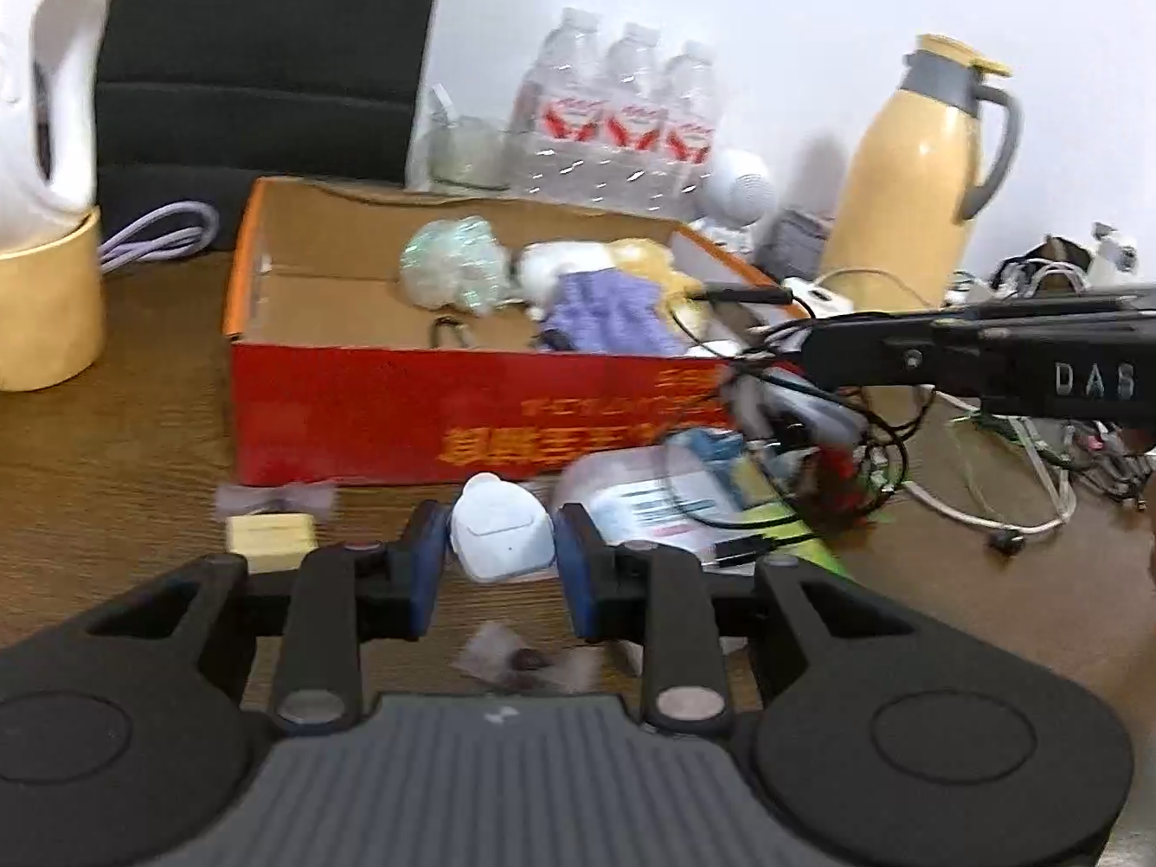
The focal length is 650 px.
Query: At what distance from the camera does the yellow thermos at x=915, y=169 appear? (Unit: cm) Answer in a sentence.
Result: The yellow thermos at x=915, y=169 has a depth from the camera of 47.6 cm.
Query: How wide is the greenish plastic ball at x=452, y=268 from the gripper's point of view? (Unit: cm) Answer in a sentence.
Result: From the image, the width of the greenish plastic ball at x=452, y=268 is estimated at 7.3 cm.
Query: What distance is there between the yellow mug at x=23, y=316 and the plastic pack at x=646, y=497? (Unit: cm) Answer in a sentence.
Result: The actual distance between the yellow mug at x=23, y=316 and the plastic pack at x=646, y=497 is close to 29.4 cm.
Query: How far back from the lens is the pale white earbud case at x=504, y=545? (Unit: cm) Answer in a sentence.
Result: The depth of the pale white earbud case at x=504, y=545 is 14.8 cm.
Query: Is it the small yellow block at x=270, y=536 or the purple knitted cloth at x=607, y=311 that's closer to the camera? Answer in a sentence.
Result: For the small yellow block at x=270, y=536 versus the purple knitted cloth at x=607, y=311, closer to the camera is the small yellow block.
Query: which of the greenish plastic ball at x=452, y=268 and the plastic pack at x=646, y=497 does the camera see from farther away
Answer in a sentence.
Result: Of the greenish plastic ball at x=452, y=268 and the plastic pack at x=646, y=497, the one sitting further away is the greenish plastic ball.
